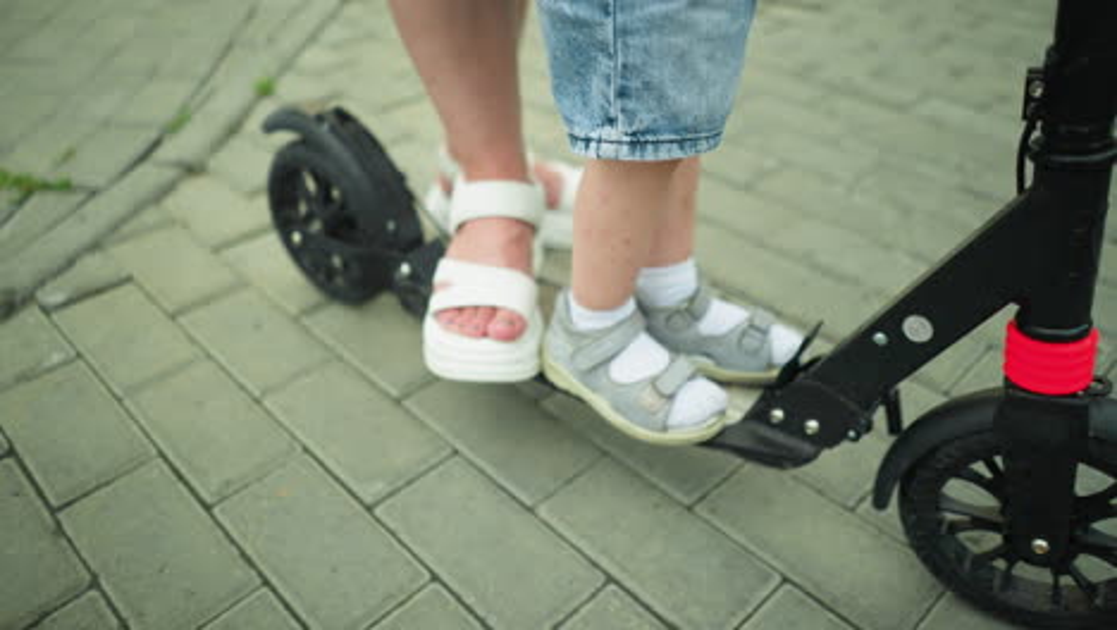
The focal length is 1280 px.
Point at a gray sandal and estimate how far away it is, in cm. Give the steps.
Position in the image: (614, 397)
Endpoints: (547, 328), (710, 437)
Size in pixels = √((710 − 547)² + (437 − 328)²) = 196 px
Real size ≈ 16.5 cm
Distance = focal length × real size / size in pixels = 1280 × 16.5 / 196 = 107.8 cm
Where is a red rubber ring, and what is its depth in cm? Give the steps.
Position in the image: (1048, 363)
Endpoints: (1006, 359), (1091, 366)
Size in pixels = √((1091 − 1006)² + (366 − 359)²) = 85 px
Real size ≈ 5.9 cm
Distance = focal length × real size / size in pixels = 1280 × 5.9 / 85 = 88.8 cm
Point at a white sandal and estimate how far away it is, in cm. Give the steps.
Position in the image: (485, 292)
Endpoints: (476, 380), (497, 182)
Size in pixels = √((497 − 476)² + (380 − 182)²) = 199 px
Real size ≈ 17.5 cm
Distance = focal length × real size / size in pixels = 1280 × 17.5 / 199 = 112.6 cm
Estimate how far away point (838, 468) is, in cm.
112.0
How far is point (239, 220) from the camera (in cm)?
147.0
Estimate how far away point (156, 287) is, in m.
1.344
